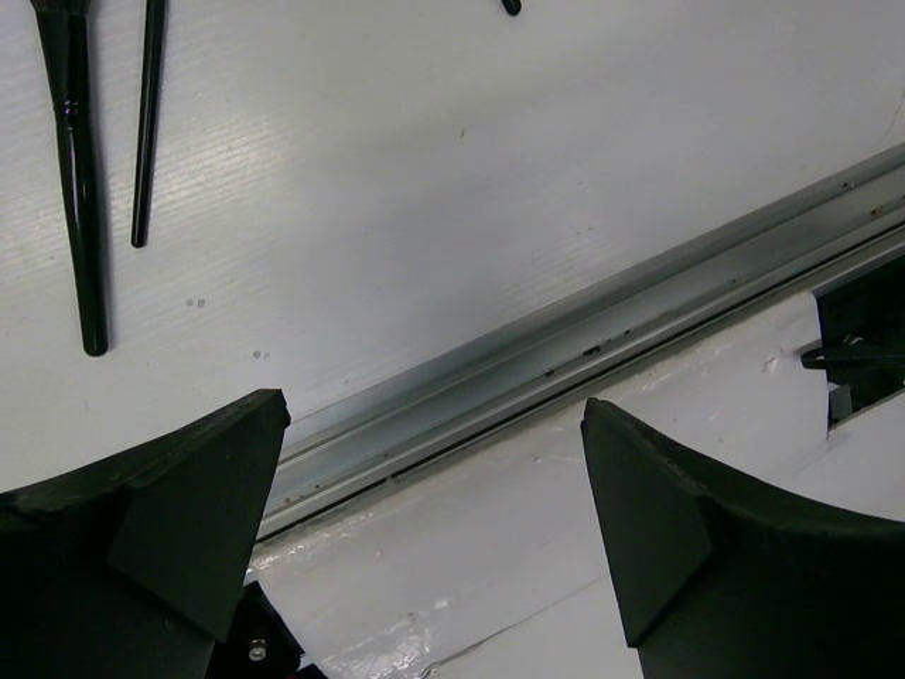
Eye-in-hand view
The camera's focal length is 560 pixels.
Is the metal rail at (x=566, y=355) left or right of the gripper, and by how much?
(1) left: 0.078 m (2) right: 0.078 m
2
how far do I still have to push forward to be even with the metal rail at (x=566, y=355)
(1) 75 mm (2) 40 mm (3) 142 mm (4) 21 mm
3
